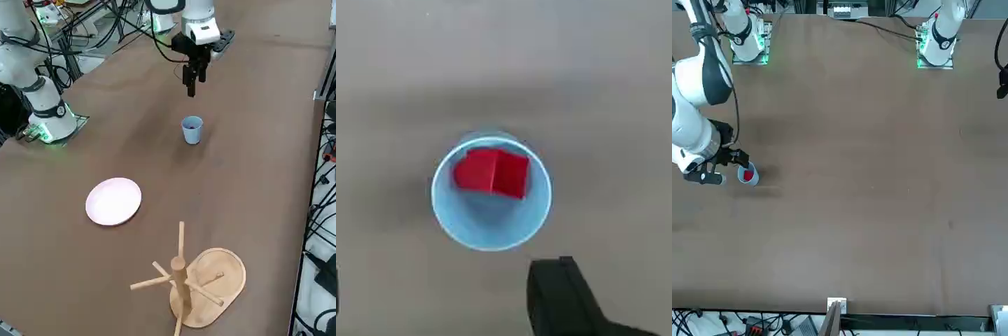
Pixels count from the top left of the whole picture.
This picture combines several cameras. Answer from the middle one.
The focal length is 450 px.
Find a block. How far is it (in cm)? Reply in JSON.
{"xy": [491, 173], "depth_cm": 31.0}
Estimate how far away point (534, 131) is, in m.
0.360
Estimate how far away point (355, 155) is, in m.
0.366
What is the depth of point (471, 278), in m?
0.385
